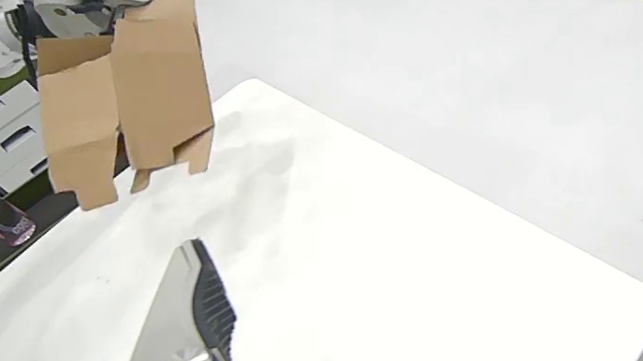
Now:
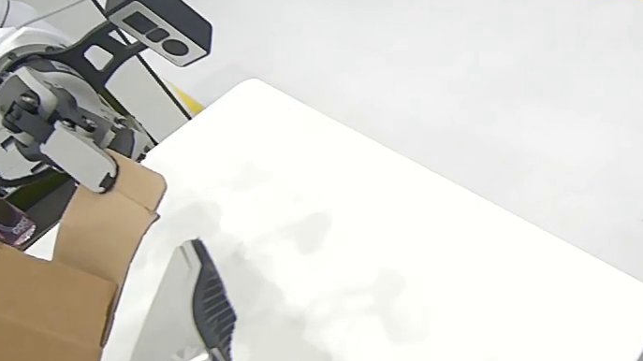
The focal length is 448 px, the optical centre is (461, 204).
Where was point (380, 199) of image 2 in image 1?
[379, 198]
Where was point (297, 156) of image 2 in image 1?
[296, 155]
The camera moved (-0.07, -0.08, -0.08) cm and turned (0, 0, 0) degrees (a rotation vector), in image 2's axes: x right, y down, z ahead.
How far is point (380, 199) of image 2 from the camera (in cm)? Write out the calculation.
Same point in image 1: (379, 198)
Lens distortion: small
With the camera's turn undone = (379, 198) rotated by (0, 0, 0) degrees = (379, 198)
Parallax in x = 379 - 380 = -1 px, too small to triangulate
Estimated depth: about 48.2 cm
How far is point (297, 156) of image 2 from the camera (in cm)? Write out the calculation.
Same point in image 1: (296, 155)
Lens distortion: small
With the camera's turn undone = (296, 155) rotated by (0, 0, 0) degrees = (296, 155)
Parallax in x = 296 - 297 = -1 px, too small to triangulate
Estimated depth: about 56.6 cm
